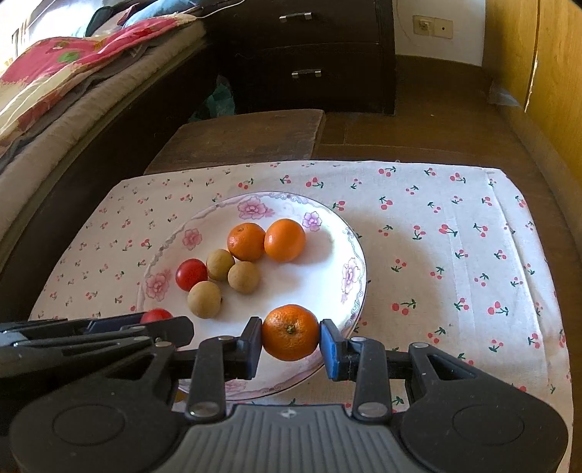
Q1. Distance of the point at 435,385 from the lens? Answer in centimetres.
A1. around 6.1 centimetres

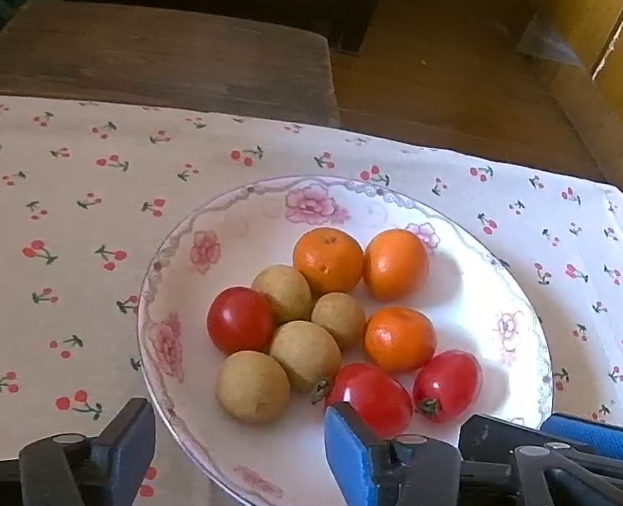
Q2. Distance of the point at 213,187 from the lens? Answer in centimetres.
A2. around 31.4 centimetres

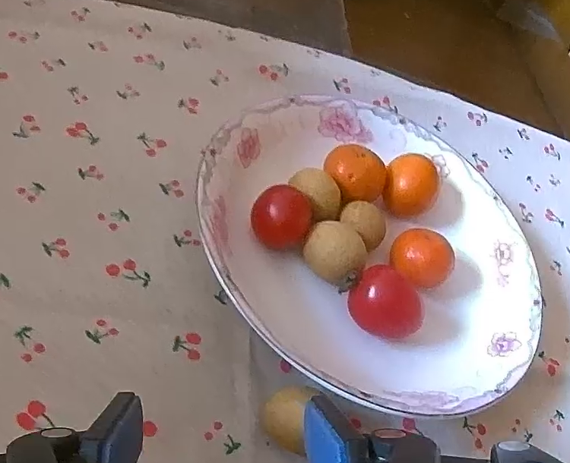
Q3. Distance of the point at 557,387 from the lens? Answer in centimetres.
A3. around 28.9 centimetres

